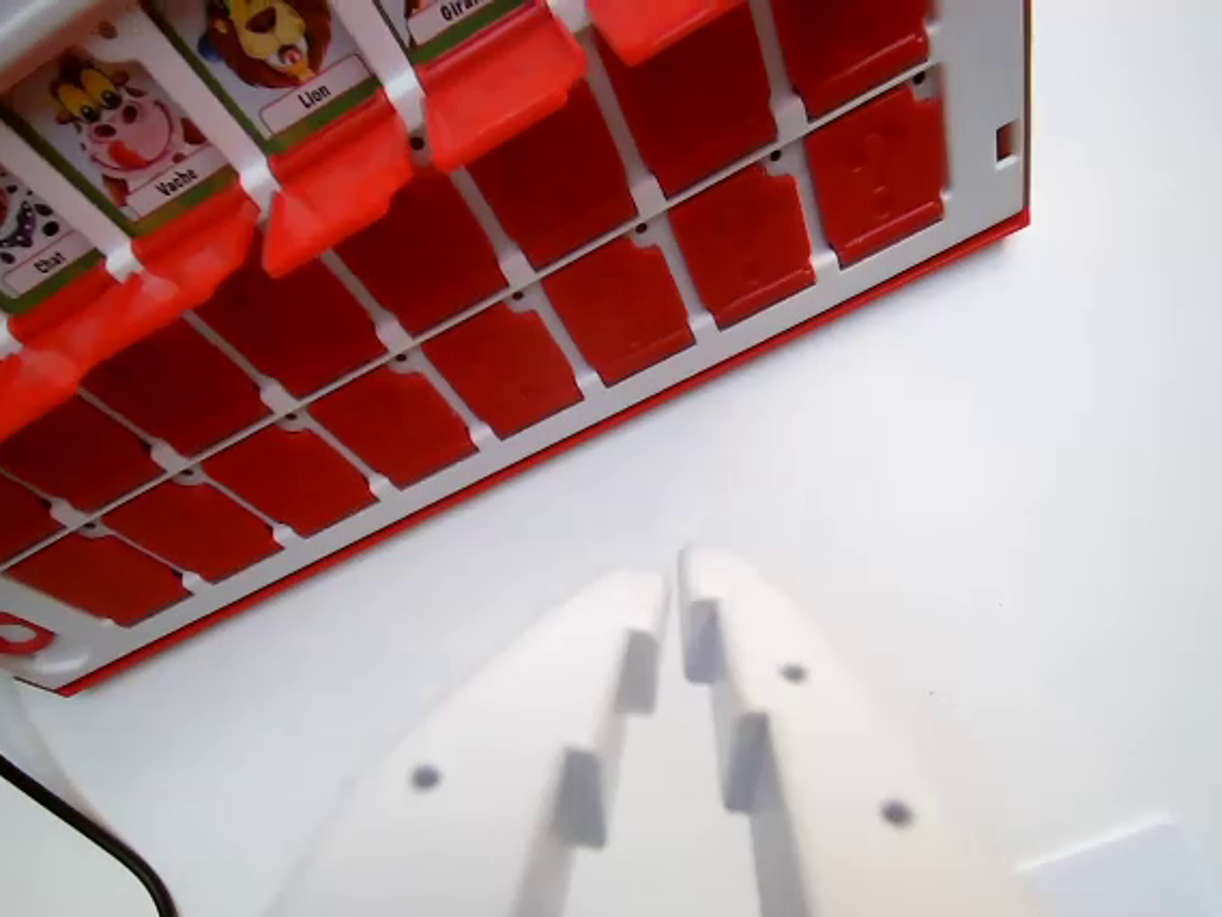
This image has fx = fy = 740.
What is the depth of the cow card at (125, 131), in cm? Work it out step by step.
Actual size ≈ 2.4 cm
Edge pixels: (75, 182), (165, 92)
Apparent size = √((165 - 75)² + (182 - 92)²) = 127 px
Distance from the camera = focal length × actual size / apparent size = 740 × 2.4 / 127 = 14.0 cm
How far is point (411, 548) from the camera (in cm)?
22.0
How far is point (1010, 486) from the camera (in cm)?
18.7
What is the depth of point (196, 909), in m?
0.235
